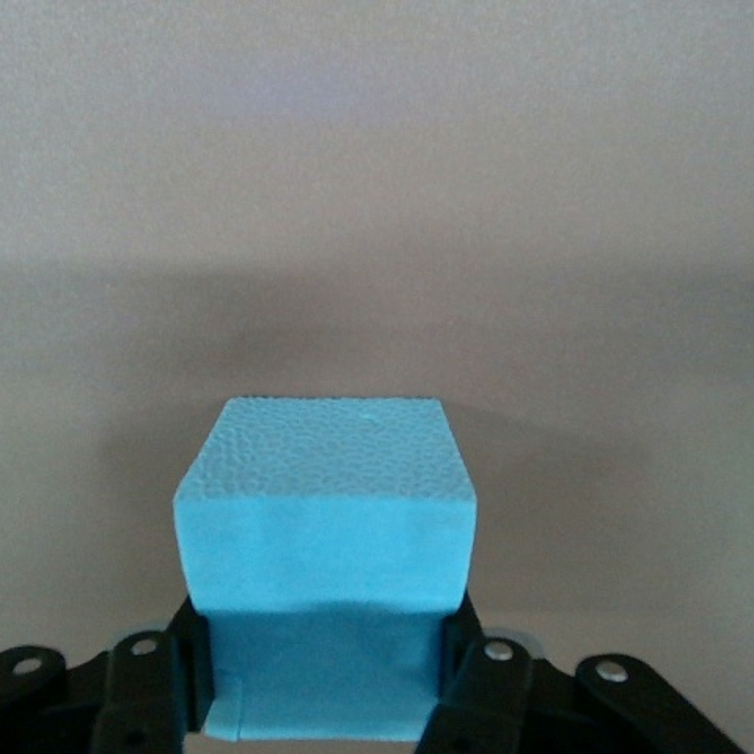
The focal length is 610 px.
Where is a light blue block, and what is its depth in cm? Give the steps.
Pixel: (327, 509)
Edge pixels: (184, 568), (467, 568)
Size in the image = 467 - 184 = 283 px
Actual size ≈ 5.5 cm
Distance from the camera = focal length × actual size / size in the image = 610 × 5.5 / 283 = 11.9 cm
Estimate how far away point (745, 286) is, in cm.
16.3
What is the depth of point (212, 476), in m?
0.120
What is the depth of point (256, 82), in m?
0.143
